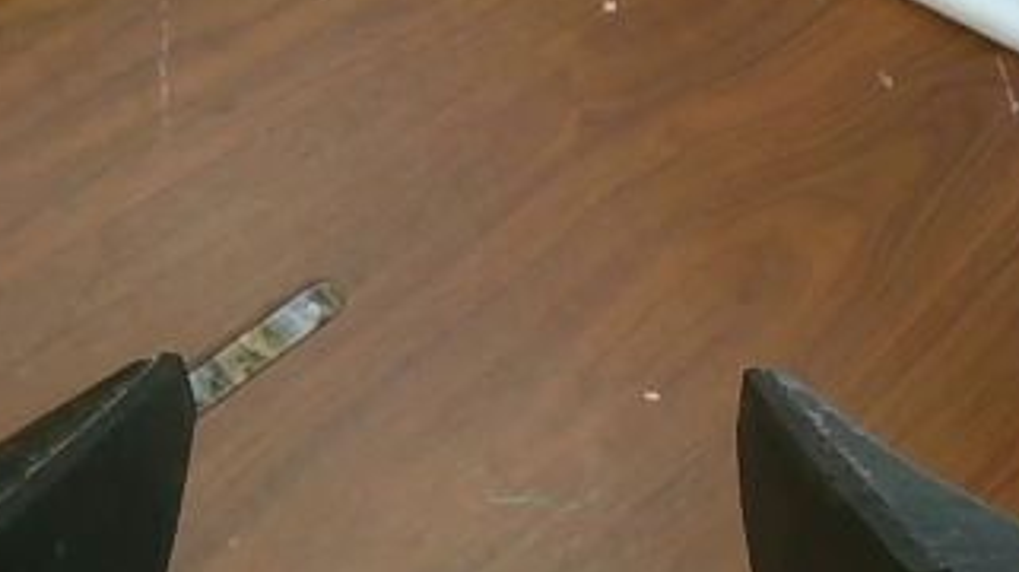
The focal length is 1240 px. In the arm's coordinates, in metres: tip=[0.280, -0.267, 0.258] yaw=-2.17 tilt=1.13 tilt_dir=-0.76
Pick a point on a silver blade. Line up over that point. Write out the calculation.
Silver blade: pixel (312, 303)
Where the gripper would land: (221, 471)
Error right in the picture ≈ 0.024 m
Error up in the picture ≈ 0.050 m
Picture right, in the arm's axes = (cos(yaw), sin(yaw)) = (cos(-2.17), sin(-2.17)) = (-0.564, -0.826)
Picture up, in the arm's axes = (-sin(yaw), cos(yaw)) = (0.826, -0.564)
Move = error right * picture right + error up * picture up = 0.024 * (-0.564, -0.826) + 0.050 * (0.826, -0.564) = (0.028, -0.048) m
Target = tip + move = (0.280, -0.267) + (0.028, -0.048) = (0.308, -0.315) m
Distance to move = sqrt(0.028^2 + (-0.048)^2) = 0.056 m
Already lined up (within 0.02 m)? 0.056 >= 0.02, so no
